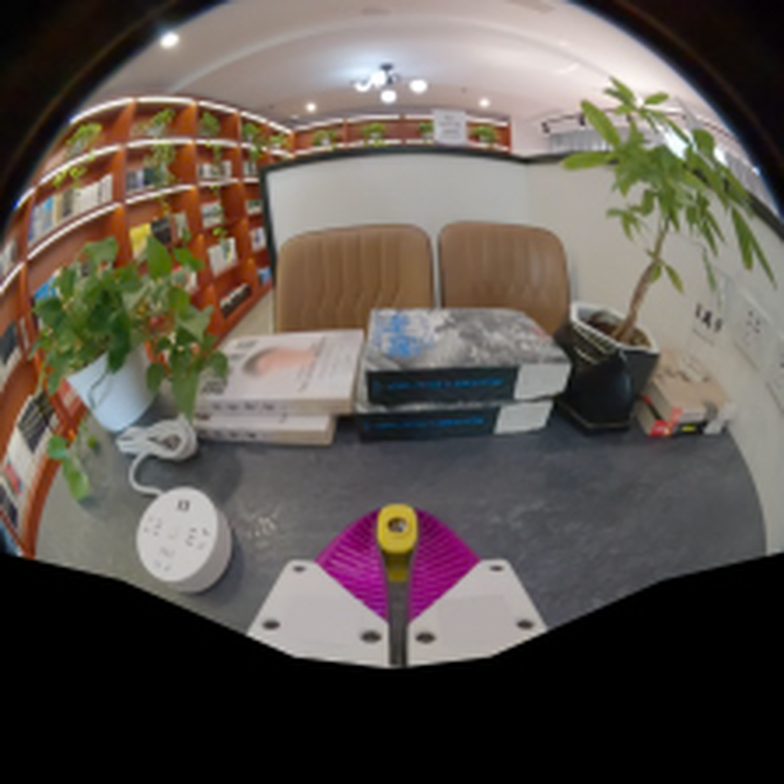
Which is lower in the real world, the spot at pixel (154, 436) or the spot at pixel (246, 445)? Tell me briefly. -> It's the spot at pixel (246, 445).
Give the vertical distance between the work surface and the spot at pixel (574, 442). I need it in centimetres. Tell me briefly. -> Its height is 0.0cm.
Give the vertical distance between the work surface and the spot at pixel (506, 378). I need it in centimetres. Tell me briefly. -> It's 7.1cm up.
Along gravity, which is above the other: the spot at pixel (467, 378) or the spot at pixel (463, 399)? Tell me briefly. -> The spot at pixel (467, 378) is higher.
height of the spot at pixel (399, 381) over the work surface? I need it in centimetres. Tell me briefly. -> It's 7.3cm up.
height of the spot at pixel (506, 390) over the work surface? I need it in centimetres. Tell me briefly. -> It's 5.7cm up.
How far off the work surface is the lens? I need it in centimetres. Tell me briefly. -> It's 23.4cm up.
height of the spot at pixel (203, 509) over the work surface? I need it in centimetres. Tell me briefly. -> Its height is 3.0cm.
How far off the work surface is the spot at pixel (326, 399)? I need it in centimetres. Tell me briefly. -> It's 4.8cm up.
